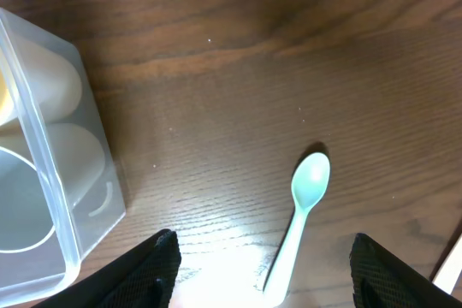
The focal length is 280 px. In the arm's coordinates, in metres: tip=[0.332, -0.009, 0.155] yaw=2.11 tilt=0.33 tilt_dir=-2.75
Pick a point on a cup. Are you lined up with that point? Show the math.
Cup: pixel (20, 222)
Where the gripper would land: (253, 172)
Gap right in the picture: about -0.158 m
Gap up in the picture: about -0.022 m
Picture right, in the arm's axes = (cos(yaw), sin(yaw)) = (cos(2.11), sin(2.11)) = (-0.513, 0.858)
Picture up, in the arm's axes = (-sin(yaw), cos(yaw)) = (-0.858, -0.513)
Move = gap right * picture right + gap up * picture up = -0.158 * (-0.513, 0.858) + (-0.022) * (-0.858, -0.513) = (0.100, -0.124) m
Target = tip + move = (0.332, -0.009) + (0.100, -0.124) = (0.432, -0.133) m
Length of the move = sqrt(0.100^2 + (-0.124)^2) = 0.159 m
Lined up (within 0.02 m)? 0.159 >= 0.02, so no
